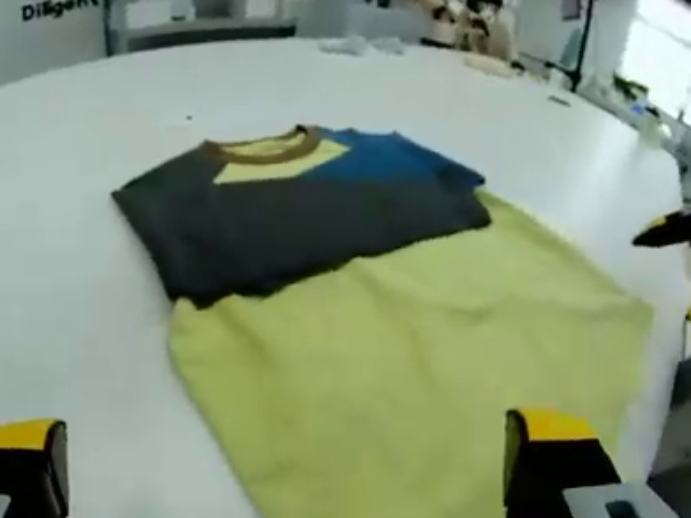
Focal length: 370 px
camera depth of the yellow cloth template at (418, 399) (centimetres)	19.1
lens-to-spot at (430, 478) distance (centimetres)	15.8
the spot at (415, 340) distance from viewpoint (centimetres)	22.1
the spot at (2, 300) depth from viewpoint (centimetres)	17.3
